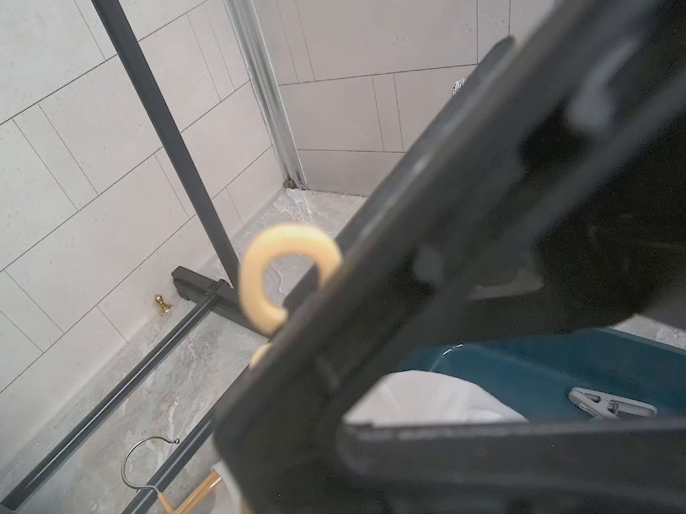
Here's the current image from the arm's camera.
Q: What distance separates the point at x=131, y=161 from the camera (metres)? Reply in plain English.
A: The camera depth at the point at x=131, y=161 is 0.590 meters.
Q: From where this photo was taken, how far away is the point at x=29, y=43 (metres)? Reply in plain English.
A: The point at x=29, y=43 lies at roughly 0.467 meters from the camera.
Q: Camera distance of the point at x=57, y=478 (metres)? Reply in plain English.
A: As far as I can tell, the point at x=57, y=478 is 0.449 meters from the camera.
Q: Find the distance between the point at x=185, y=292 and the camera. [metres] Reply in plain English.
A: The camera depth at the point at x=185, y=292 is 0.637 meters.
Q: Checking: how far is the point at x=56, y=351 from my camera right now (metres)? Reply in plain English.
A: The camera's distance to the point at x=56, y=351 comes out to 0.541 meters.
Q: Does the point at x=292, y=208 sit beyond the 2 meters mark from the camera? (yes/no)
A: No
